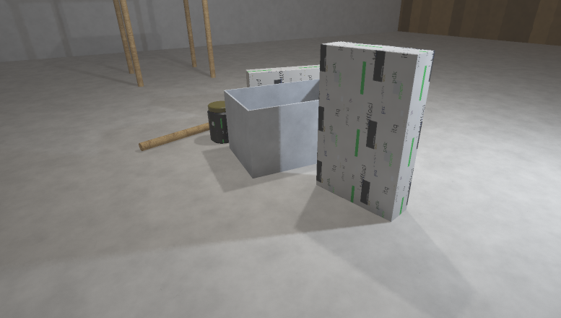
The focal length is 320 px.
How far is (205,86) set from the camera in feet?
5.325

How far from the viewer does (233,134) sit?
863mm

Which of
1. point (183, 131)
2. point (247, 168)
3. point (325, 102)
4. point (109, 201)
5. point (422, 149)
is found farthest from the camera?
point (183, 131)

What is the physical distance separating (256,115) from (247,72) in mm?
383

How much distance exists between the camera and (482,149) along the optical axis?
89.5cm

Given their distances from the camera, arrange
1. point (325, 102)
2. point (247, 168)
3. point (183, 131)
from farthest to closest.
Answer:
point (183, 131) → point (247, 168) → point (325, 102)

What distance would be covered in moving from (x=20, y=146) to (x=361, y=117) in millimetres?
1013

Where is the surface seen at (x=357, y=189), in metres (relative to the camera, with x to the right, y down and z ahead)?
(0.157, 0.062, 0.652)

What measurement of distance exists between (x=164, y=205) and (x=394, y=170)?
1.540 ft

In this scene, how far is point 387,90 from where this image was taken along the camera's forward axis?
0.531 meters

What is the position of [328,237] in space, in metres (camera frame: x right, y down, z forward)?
(0.088, 0.141, 0.579)

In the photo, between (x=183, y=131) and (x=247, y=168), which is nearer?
(x=247, y=168)

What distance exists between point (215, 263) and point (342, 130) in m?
0.338

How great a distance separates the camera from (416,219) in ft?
2.030

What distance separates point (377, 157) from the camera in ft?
1.929

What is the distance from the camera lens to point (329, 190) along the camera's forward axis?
28.11 inches

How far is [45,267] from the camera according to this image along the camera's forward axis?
0.532 m

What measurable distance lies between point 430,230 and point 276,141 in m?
0.377

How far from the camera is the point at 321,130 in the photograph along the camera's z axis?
0.674m

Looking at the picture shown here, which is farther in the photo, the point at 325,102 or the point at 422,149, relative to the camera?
the point at 422,149

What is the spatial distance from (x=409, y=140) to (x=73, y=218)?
66.2cm

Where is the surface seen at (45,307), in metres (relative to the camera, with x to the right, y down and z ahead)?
(-0.331, 0.209, 0.463)
